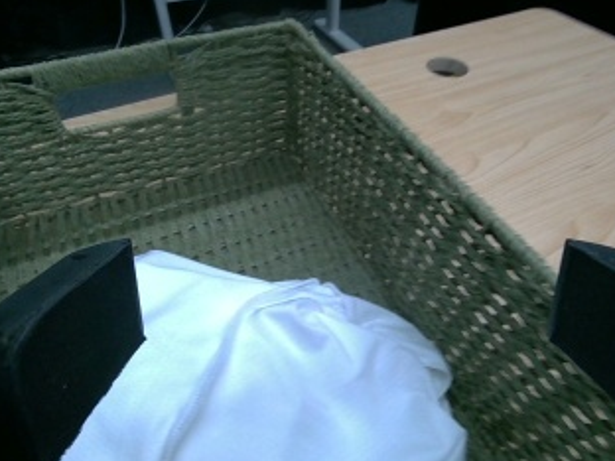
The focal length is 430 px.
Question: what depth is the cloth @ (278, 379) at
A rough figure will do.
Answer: 21 cm

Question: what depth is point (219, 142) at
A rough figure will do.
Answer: 35 cm

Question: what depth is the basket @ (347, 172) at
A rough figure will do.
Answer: 29 cm

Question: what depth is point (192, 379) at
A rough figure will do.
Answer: 19 cm

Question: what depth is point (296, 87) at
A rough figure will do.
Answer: 33 cm

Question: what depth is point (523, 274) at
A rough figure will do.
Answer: 17 cm

